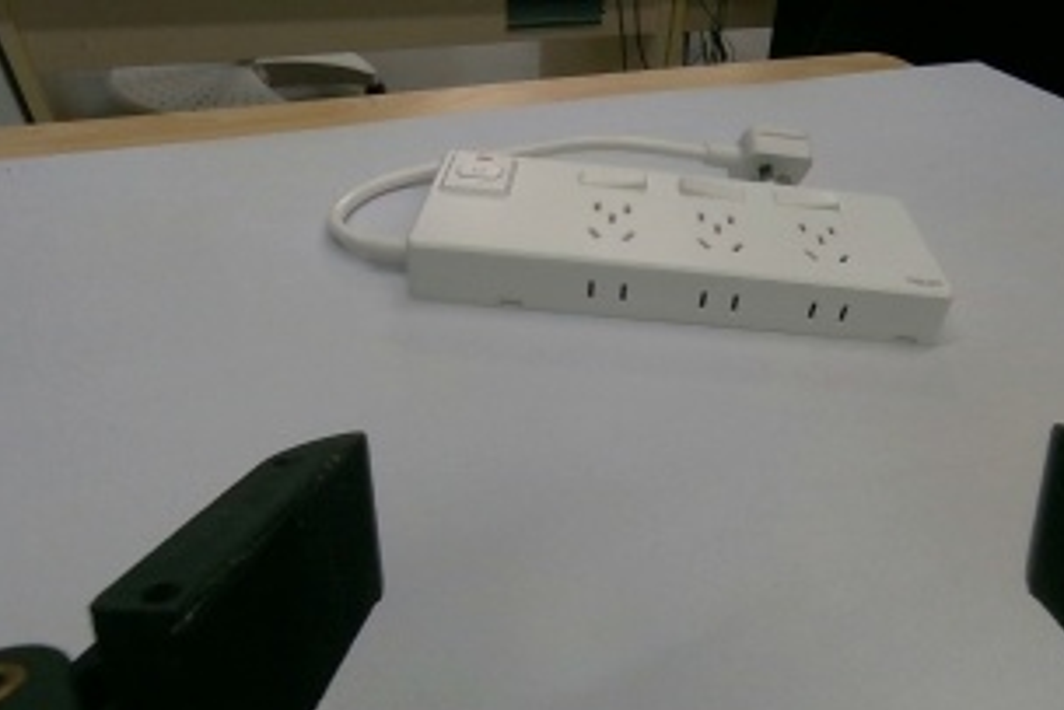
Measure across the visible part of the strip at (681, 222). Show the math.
True size ≈ 25.7 cm
Opposite edges: (346, 192), (925, 245)
Apparent size = √((925 − 346)² + (245 − 192)²) = 581 px
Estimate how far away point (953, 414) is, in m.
0.276
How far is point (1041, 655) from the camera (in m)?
0.201
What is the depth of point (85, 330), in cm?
26.3
